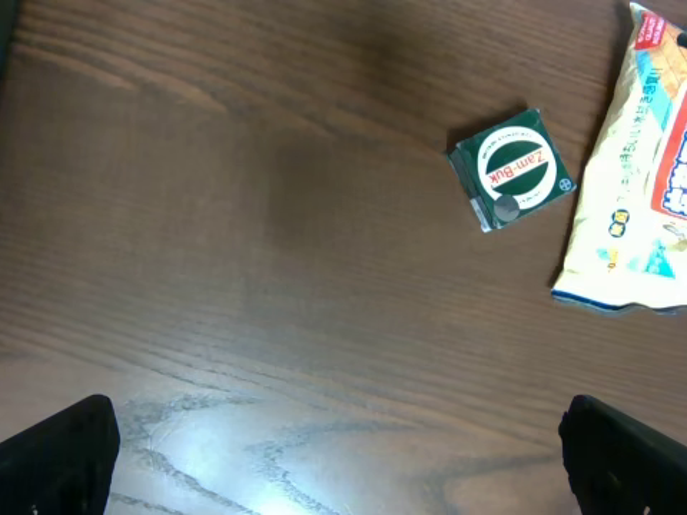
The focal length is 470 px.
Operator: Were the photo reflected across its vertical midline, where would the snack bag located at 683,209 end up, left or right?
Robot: Left
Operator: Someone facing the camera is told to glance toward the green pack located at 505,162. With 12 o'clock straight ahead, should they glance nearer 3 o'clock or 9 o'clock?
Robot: 9 o'clock
